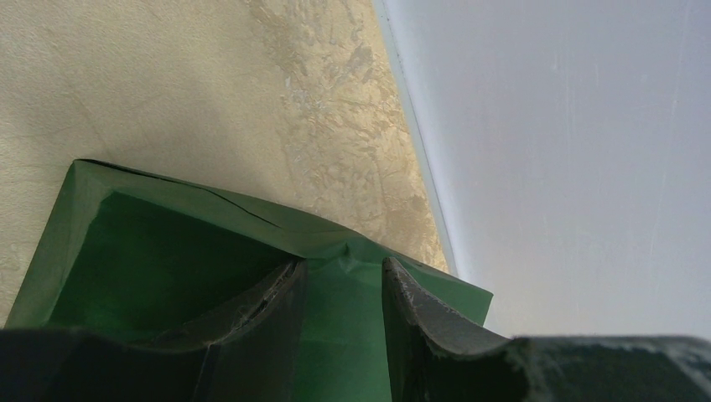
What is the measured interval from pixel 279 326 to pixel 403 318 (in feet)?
0.122

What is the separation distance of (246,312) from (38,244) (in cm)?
11.8

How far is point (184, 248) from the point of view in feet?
0.399

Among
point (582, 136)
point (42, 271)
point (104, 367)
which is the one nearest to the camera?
point (104, 367)

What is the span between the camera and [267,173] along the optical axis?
0.693 ft

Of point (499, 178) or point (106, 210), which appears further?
point (499, 178)

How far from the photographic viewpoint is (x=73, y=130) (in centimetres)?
14.8

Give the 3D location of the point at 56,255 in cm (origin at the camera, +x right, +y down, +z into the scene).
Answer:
(-10.7, 1.8, 12.5)

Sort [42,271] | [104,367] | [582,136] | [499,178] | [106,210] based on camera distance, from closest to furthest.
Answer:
[104,367] → [106,210] → [42,271] → [582,136] → [499,178]

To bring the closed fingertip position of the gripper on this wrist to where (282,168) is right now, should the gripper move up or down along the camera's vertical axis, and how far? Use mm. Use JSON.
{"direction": "up", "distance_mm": 46}

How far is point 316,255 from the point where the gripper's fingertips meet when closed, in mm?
13

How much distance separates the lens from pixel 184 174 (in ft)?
0.593

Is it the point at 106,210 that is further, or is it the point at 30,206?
the point at 30,206

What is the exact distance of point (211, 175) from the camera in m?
0.190

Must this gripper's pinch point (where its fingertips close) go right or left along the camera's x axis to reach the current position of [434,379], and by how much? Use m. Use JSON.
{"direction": "right", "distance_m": 0.018}

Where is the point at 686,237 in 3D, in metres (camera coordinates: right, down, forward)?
(0.193, 0.019, 0.211)

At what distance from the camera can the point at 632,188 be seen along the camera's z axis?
0.712 ft

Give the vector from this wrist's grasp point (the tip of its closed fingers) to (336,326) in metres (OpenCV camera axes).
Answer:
(-0.004, 0.031, 0.015)

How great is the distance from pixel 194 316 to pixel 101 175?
6.0cm

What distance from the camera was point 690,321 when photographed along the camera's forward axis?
24.0 cm

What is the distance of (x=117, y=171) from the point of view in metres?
0.144

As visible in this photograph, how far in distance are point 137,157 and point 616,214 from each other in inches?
11.04

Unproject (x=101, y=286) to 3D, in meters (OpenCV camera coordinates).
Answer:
(-0.078, 0.025, 0.108)

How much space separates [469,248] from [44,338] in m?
0.360

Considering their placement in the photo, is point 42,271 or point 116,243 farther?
point 42,271

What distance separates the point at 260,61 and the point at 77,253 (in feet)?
0.435

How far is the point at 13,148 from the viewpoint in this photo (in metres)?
0.138
